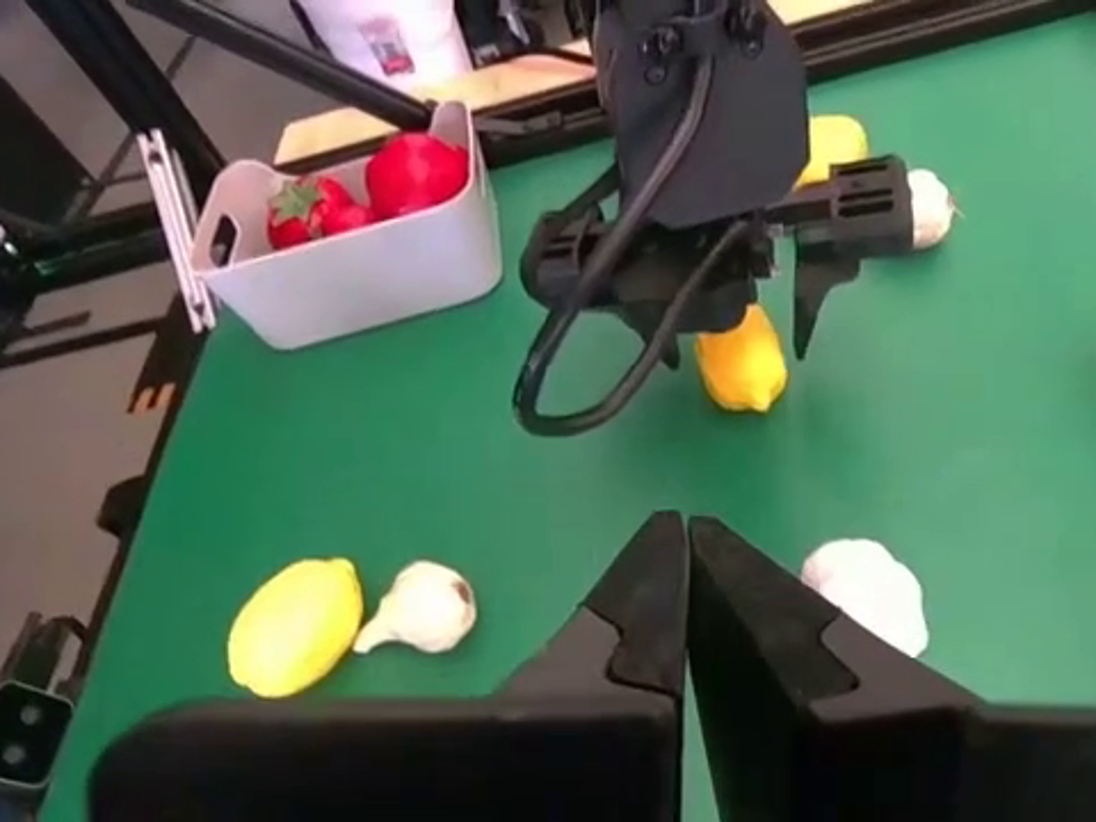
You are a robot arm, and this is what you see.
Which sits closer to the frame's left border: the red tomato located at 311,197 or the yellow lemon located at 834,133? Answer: the red tomato
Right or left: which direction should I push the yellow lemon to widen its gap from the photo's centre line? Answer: right
